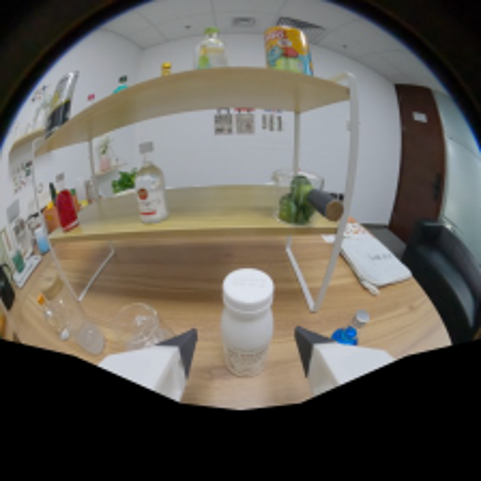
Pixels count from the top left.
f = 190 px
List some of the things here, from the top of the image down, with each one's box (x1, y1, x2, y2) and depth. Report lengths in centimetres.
wooden two-tier shelf: [34, 67, 352, 245]; 25.2 cm
clear glass bottle: [135, 142, 170, 223]; 18.6 cm
clear glass cup: [273, 167, 324, 225]; 19.5 cm
green potted plant: [112, 167, 137, 195]; 121.0 cm
white plastic bottle: [221, 268, 275, 376]; 13.2 cm
clear glass cup: [114, 303, 174, 350]; 21.1 cm
clear glass bottle: [331, 309, 369, 346]; 17.9 cm
blue plastic object: [331, 326, 359, 346]; 17.6 cm

